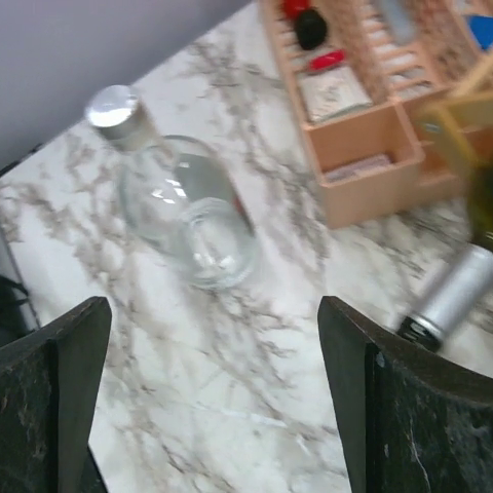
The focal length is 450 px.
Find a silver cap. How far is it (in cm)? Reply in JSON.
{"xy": [115, 113], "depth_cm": 26.3}
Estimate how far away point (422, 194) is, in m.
0.417
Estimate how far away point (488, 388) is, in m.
0.073
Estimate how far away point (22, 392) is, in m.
0.086
